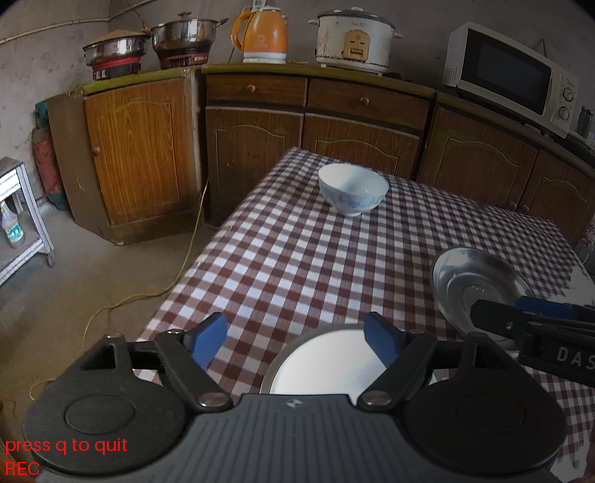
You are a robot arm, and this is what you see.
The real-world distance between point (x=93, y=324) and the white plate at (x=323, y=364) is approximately 87.2 centimeters.
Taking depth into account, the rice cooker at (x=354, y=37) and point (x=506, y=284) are 81.0 centimeters apart.
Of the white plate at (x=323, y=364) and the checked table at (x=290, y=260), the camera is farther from the checked table.
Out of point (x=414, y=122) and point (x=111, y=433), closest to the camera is point (x=111, y=433).
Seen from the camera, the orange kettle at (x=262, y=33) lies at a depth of 73.5 centimeters.
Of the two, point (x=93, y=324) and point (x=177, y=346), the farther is point (x=93, y=324).
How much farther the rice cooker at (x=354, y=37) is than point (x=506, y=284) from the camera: 30.0 centimeters.
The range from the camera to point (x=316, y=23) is 72.9 centimeters.
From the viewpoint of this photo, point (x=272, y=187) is 53.1 centimeters away.
